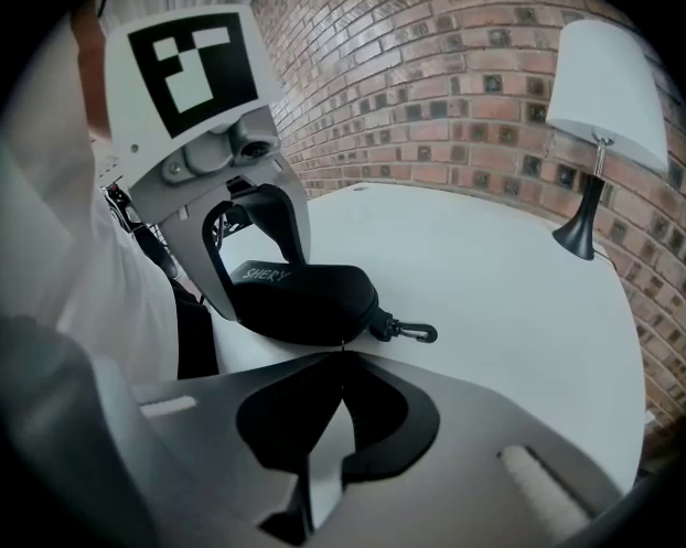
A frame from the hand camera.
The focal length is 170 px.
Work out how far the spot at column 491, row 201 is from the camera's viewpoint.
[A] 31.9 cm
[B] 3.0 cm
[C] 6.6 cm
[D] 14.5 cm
A
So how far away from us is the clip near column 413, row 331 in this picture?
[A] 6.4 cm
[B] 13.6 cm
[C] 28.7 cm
B
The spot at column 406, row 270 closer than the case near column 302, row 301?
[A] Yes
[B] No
B
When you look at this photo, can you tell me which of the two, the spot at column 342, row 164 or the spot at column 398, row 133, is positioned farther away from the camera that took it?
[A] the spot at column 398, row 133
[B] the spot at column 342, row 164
B
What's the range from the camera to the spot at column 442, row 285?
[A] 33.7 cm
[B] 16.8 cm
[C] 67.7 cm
B
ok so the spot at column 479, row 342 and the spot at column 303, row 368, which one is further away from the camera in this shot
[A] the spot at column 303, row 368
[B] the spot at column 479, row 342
B
